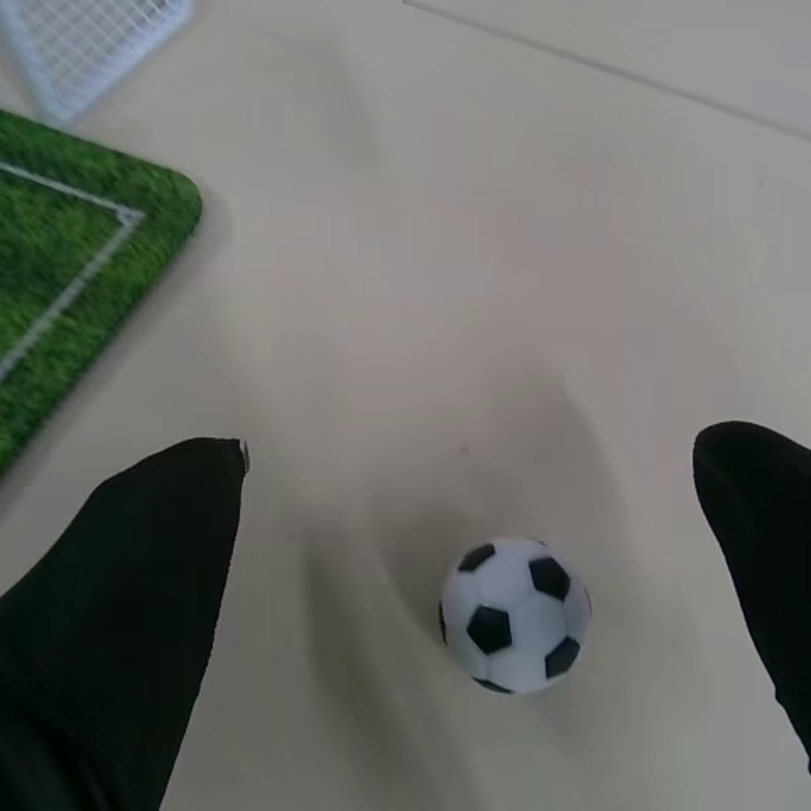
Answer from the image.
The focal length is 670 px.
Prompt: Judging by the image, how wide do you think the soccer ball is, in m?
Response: 0.024

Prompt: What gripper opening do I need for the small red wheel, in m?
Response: No small red wheel in view

